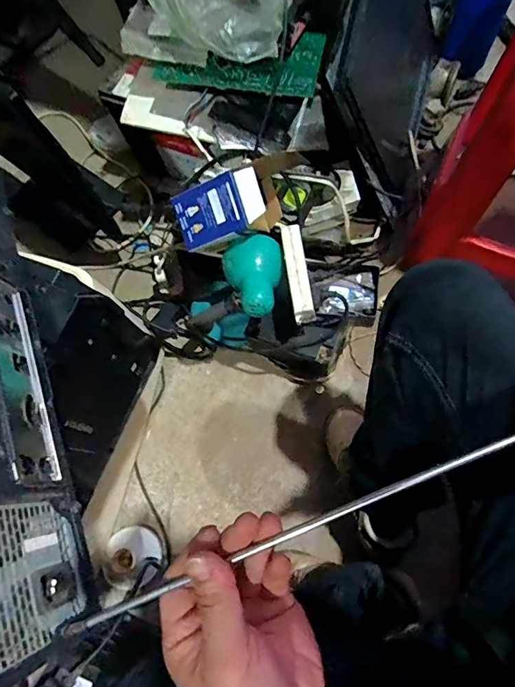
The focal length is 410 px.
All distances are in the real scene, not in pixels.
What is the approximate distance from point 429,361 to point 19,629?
0.354 meters

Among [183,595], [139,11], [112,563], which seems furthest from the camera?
[112,563]

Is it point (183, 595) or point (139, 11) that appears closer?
point (183, 595)

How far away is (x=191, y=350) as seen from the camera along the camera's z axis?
807 millimetres

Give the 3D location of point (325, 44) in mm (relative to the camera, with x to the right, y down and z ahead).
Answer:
(101, -407, 593)

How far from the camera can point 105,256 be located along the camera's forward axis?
924mm

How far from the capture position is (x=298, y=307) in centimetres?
62.7

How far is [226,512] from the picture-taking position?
724mm

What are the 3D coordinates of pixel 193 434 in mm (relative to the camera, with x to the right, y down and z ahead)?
(-115, 179, 789)

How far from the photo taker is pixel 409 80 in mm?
716

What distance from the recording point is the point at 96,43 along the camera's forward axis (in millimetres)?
974

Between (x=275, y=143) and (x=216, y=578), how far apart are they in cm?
65.6

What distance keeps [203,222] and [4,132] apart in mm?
449

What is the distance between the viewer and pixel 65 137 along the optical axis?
96.1 cm

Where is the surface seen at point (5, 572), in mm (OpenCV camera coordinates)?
(-127, 119, 219)

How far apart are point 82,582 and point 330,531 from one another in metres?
0.516

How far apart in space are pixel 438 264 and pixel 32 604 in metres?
0.397

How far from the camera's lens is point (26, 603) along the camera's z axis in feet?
0.724

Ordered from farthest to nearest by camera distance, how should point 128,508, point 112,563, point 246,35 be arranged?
point 128,508 > point 112,563 > point 246,35

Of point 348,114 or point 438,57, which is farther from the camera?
point 438,57

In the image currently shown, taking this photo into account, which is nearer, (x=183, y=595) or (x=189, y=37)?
(x=183, y=595)

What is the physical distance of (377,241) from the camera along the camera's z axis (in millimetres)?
819

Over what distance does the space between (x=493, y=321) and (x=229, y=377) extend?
0.546m
